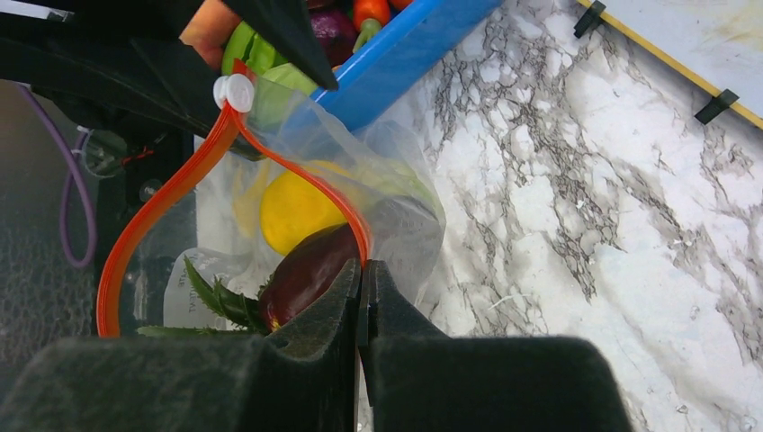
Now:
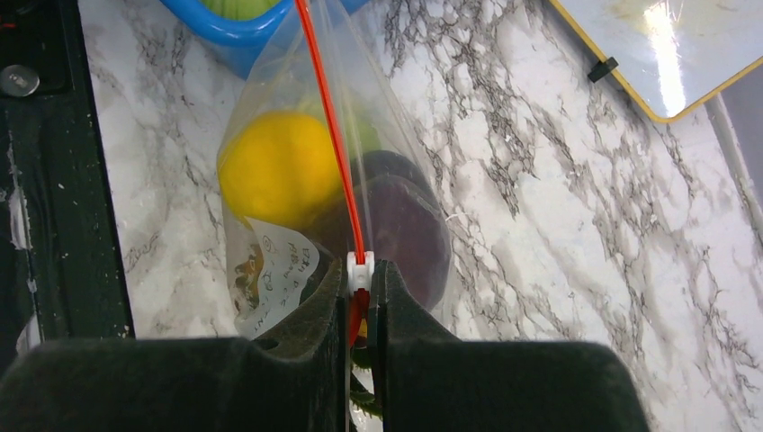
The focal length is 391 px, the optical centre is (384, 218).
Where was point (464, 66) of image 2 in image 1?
[524, 128]
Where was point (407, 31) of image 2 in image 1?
[458, 102]
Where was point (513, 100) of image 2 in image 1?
[587, 158]
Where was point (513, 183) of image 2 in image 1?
[587, 257]
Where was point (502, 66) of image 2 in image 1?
[572, 121]
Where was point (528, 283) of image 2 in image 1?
hidden
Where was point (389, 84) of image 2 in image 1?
[437, 158]
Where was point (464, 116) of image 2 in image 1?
[523, 183]
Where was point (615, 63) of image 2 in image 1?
[734, 96]
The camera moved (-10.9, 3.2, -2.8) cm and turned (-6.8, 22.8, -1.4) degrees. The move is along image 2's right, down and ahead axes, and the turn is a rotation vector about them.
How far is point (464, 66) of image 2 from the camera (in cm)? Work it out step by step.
Same point in image 1: (524, 128)
Lens distortion: small
Without the rotation = (524, 128) rotated by (6.8, -22.8, 1.4) degrees = (367, 86)
Disparity in x = 367 - 464 = -97 px
Pixels from centre = 367 - 384 = -17 px
Depth = (focal length * move right - pixels from centre * move ahead) / disparity = (391 * (-10.9) - (-17) * (-2.8)) / (-97) = (-4261.9 - 47.6) / (-97) = -4309.5 / (-97) = 44.4 cm
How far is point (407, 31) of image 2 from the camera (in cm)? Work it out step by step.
Same point in image 1: (458, 102)
Lens distortion: small
Without the rotation = (458, 102) rotated by (6.8, -22.8, 1.4) degrees = (304, 48)
Disparity in x = 304 - 407 = -103 px
Pixels from centre = 304 - 384 = -80 px
Depth = (focal length * move right - pixels from centre * move ahead) / disparity = (391 * (-10.9) - (-80) * (-2.8)) / (-103) = (-4261.9 - 224) / (-103) = -4485.9 / (-103) = 43.6 cm
